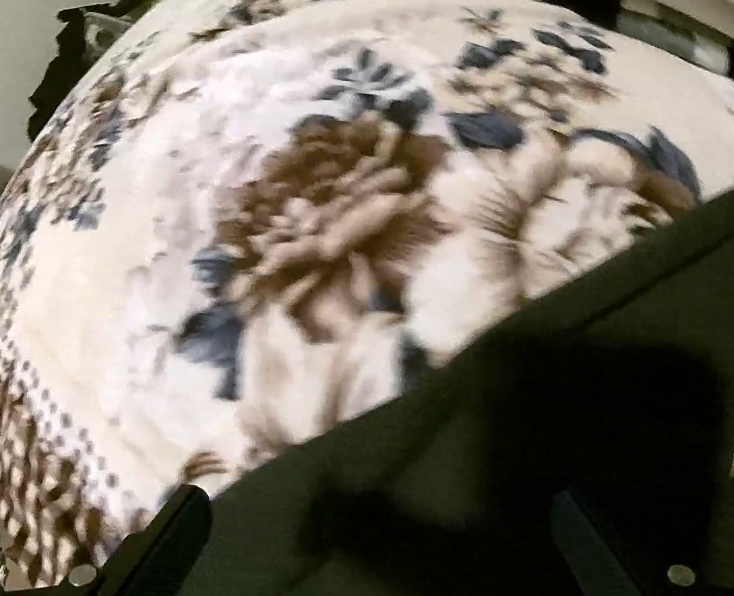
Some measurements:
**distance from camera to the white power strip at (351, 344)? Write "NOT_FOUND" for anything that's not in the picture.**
NOT_FOUND

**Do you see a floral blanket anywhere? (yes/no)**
yes

